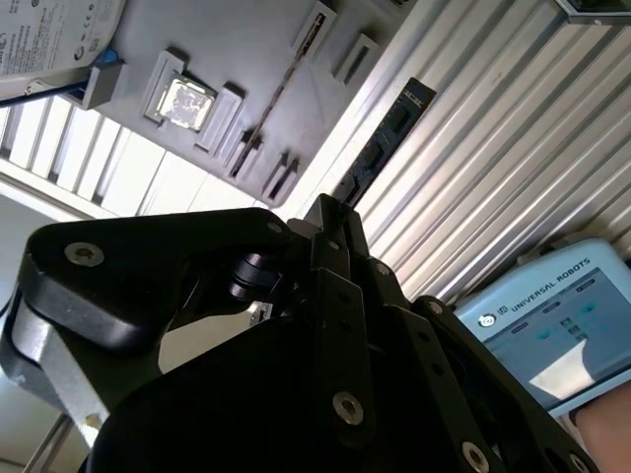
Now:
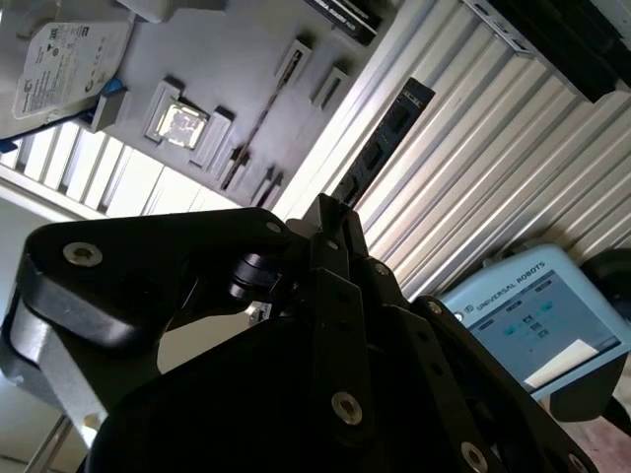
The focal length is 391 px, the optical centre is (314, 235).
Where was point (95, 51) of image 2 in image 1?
[85, 10]
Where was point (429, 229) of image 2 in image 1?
[459, 222]
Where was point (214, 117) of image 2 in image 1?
[222, 94]
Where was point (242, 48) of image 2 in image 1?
[254, 14]
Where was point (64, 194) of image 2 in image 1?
[55, 183]
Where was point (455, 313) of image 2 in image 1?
[487, 315]
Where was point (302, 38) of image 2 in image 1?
[325, 1]
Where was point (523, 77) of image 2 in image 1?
[572, 48]
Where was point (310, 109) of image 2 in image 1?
[331, 85]
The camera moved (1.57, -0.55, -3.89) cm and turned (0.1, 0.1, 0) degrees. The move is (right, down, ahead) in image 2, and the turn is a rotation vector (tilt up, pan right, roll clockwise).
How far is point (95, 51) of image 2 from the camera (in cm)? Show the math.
Match in image 1: (85, 10)
Lens distortion: small
Without the rotation = (85, 10) rotated by (-0.1, -0.1, 0) degrees = (84, 11)
Disparity in y = 11 − 51 = -40 px
Pixels from centre = 11 − 235 = -224 px
Depth = (focal length × move down − pixels from centre × move ahead) / disparity = (391 × (-0.55) − (-224) × (-3.89)) / (-40) = (-215.05 − 871.36) / (-40) = -1086.41 / (-40) = 27.2 cm
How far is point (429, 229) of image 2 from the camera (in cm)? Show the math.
Match in image 1: (459, 222)
Lens distortion: small
Without the rotation = (459, 222) rotated by (-0.1, -0.1, 0) degrees = (458, 223)
Disparity in x = 458 − 429 = 29 px
Pixels from centre = 458 − 314 = 144 px
Depth = (focal length × move right − pixels from centre × move ahead) / disparity = (391 × 1.57 − 144 × (-3.89)) / 29 = (613.87 − (-560.16)) / 29 = 1174.03 / 29 = 40.5 cm
